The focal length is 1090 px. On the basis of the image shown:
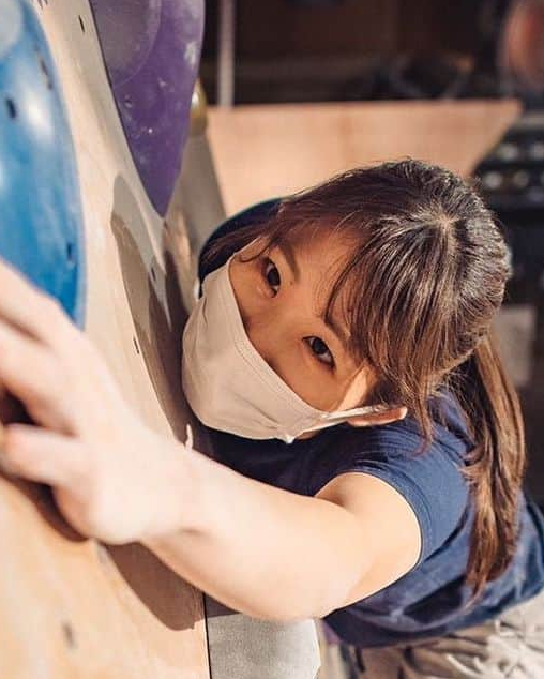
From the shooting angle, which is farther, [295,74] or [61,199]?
[295,74]

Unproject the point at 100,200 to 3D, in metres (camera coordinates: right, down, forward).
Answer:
(-0.11, -0.09, 0.69)

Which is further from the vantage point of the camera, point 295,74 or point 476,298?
point 295,74

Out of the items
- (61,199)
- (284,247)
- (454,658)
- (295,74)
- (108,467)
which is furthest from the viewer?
(295,74)

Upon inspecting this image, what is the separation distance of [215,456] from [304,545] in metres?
0.27

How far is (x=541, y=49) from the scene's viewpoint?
3.63 m

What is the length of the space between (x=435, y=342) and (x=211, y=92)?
3548 millimetres

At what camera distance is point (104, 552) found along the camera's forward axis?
55cm

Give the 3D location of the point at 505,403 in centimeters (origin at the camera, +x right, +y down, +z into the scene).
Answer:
(21, 6, 96)

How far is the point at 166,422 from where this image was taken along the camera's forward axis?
0.70 m

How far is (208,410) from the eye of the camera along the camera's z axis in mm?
783

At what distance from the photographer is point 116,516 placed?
1.54ft

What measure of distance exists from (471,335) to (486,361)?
20 cm

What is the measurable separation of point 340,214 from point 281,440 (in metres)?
0.19

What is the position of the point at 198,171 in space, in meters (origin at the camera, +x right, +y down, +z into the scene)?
(-0.08, -0.19, 1.27)

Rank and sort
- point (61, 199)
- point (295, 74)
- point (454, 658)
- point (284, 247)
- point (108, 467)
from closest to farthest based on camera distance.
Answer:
point (108, 467) < point (61, 199) < point (284, 247) < point (454, 658) < point (295, 74)

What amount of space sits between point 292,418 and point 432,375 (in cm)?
10

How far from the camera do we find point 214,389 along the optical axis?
0.77 meters

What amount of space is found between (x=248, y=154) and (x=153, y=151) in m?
1.00

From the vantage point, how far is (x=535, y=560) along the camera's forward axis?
3.90 ft

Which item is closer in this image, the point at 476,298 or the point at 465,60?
the point at 476,298

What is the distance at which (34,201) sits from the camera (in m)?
0.52

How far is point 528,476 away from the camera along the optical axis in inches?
171
